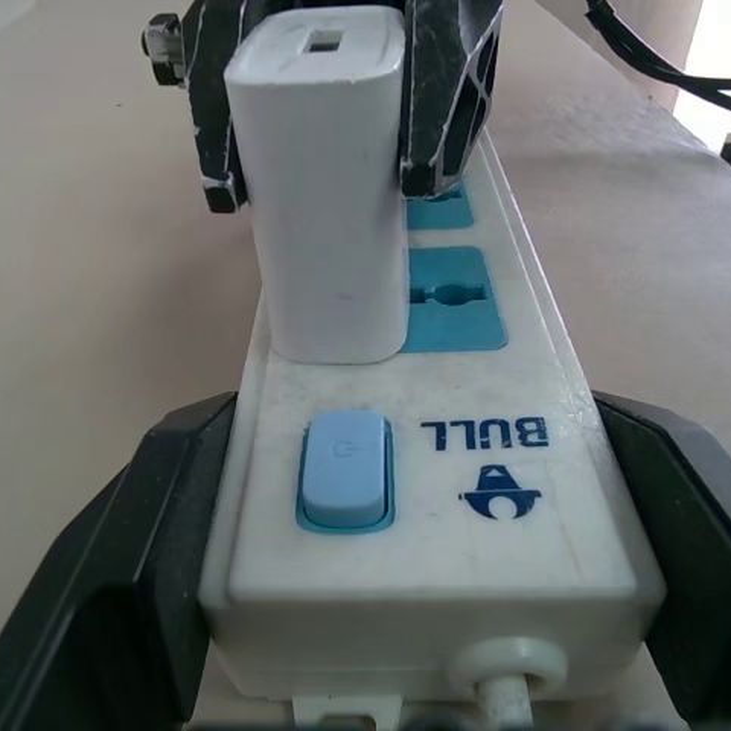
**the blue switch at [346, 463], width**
It's about 0.012 m across.

